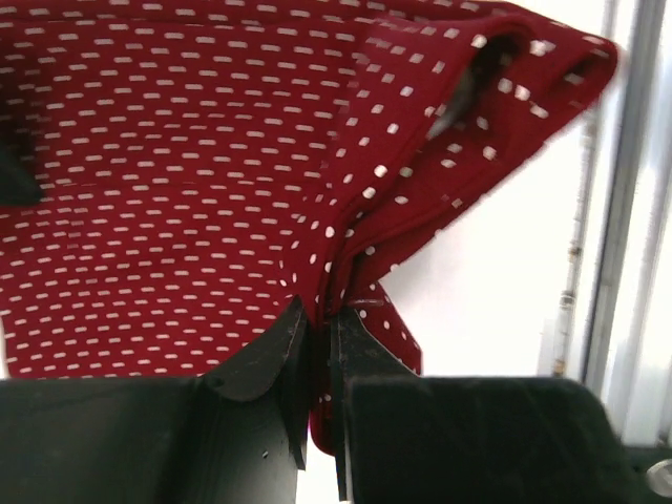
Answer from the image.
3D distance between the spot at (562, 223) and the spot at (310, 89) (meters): 0.167
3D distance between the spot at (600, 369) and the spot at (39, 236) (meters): 0.361
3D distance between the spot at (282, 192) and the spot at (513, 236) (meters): 0.142
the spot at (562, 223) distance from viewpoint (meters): 0.246
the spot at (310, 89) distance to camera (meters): 0.212
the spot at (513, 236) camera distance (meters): 0.251
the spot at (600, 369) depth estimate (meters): 0.269
